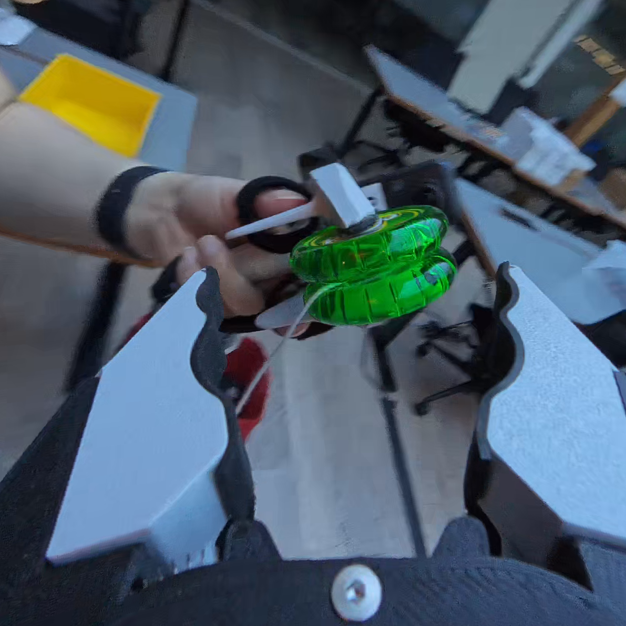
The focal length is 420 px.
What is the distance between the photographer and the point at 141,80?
1297mm

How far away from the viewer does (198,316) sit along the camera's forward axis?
0.108 m

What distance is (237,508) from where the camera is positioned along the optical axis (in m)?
0.081

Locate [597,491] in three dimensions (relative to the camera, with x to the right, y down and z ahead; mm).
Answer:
(44, 27, 61)

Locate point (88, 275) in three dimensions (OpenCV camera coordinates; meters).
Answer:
(-0.823, -0.148, 1.706)

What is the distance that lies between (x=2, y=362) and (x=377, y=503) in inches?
51.70

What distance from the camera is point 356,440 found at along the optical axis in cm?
175.3

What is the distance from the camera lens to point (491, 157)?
297.1cm

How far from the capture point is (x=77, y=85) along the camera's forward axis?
1.061 metres

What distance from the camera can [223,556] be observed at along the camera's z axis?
7.0cm

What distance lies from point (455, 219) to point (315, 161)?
11.1cm

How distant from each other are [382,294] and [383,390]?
1.927m

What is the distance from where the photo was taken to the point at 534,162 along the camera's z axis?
3.026 metres

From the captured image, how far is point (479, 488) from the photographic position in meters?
0.071

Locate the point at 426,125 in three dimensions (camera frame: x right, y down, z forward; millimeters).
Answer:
(781, -1266, 2718)
